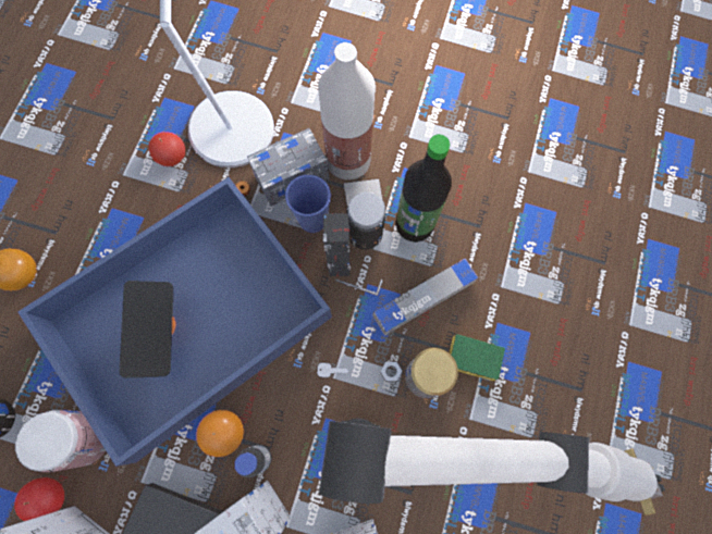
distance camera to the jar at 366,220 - 87 centimeters.
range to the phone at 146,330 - 86 centimeters.
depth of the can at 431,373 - 81 centimeters.
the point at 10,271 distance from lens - 90 centimeters.
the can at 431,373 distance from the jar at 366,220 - 27 centimeters.
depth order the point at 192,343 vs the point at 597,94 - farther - The point at 597,94.
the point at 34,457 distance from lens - 77 centimeters.
